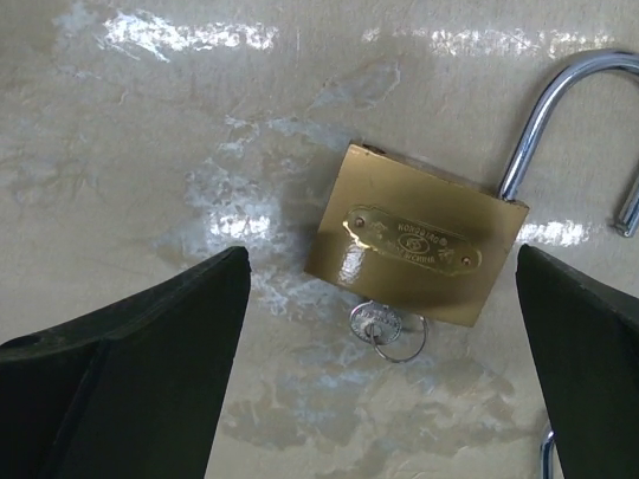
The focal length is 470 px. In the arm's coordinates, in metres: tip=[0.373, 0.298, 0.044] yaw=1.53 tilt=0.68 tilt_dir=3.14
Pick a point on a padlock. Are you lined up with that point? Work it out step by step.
Padlock: pixel (413, 239)
Spot straight below the gripper: (383, 248)
Gap right in the image ≈ 0.011 m
Gap up in the image ≈ 0.003 m
Image right, in the arm's axes = (cos(yaw), sin(yaw)) = (cos(1.53), sin(1.53)) = (0.041, 0.999)
Image up, in the arm's axes = (-sin(yaw), cos(yaw)) = (-0.999, 0.041)
Move = gap right × image right + gap up × image up = 0.011 × (0.041, 0.999) + 0.003 × (-0.999, 0.041) = (-0.003, 0.011) m
New position = tip + move = (0.373, 0.298) + (-0.003, 0.011) = (0.370, 0.309) m
Distance to move = √((-0.003)² + 0.011²) = 0.011 m
Lined up (within 0.02 m)? 0.011 < 0.02, so yes
